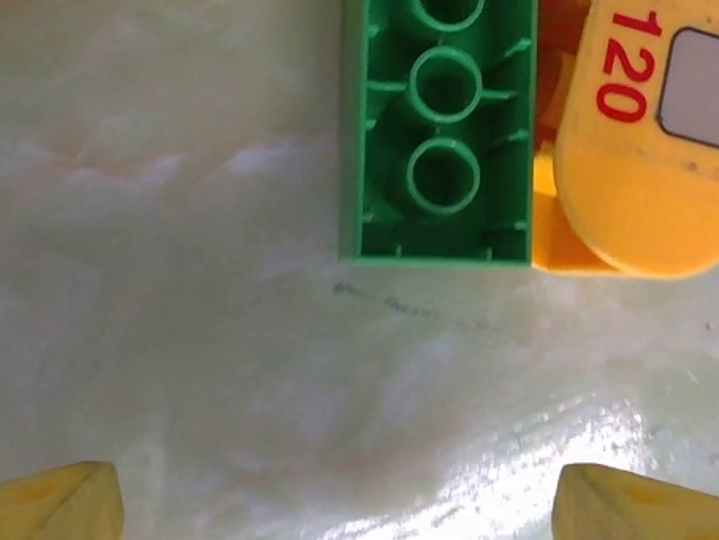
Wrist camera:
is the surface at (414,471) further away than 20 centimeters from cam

no

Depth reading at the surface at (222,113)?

approx. 12.3 centimeters

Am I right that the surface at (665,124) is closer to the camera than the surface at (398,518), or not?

yes

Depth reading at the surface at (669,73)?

approx. 10.5 centimeters

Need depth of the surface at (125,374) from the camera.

approx. 12.0 centimeters

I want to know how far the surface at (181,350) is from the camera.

approx. 12.2 centimeters

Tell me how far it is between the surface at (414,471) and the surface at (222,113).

approx. 8.3 centimeters

